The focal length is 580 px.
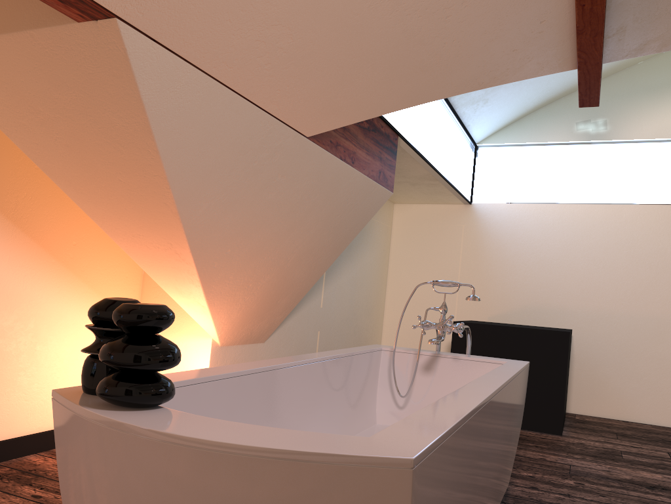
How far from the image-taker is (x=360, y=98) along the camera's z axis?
7.66 ft

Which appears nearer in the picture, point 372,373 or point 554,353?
point 372,373

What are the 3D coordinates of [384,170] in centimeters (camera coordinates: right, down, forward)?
(28, -61, 338)

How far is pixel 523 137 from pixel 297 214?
3.60 m

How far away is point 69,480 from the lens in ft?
3.96

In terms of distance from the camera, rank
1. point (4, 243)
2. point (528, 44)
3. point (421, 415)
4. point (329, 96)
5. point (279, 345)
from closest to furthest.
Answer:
point (421, 415) < point (329, 96) < point (528, 44) < point (4, 243) < point (279, 345)

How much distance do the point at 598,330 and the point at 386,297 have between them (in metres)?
2.03

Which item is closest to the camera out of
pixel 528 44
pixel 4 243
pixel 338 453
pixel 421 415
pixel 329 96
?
pixel 338 453

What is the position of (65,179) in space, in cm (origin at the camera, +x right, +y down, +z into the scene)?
(-103, -36, 221)

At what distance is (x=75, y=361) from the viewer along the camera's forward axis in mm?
3105

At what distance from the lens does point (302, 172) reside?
2.62m

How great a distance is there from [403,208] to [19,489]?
14.7 ft

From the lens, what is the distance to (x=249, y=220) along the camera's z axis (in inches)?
102

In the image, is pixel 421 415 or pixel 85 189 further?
pixel 85 189

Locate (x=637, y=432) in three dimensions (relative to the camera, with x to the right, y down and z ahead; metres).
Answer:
(2.42, 1.26, 4.67)

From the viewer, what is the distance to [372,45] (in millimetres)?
2031

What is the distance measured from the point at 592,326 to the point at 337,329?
2.33 metres

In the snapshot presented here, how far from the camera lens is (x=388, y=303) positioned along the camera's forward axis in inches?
238

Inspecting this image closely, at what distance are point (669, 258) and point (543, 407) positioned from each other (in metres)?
1.90

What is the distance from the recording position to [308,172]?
2661 millimetres

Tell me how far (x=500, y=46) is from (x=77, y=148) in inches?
65.9

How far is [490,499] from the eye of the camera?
1996 millimetres

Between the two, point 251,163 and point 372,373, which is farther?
point 372,373
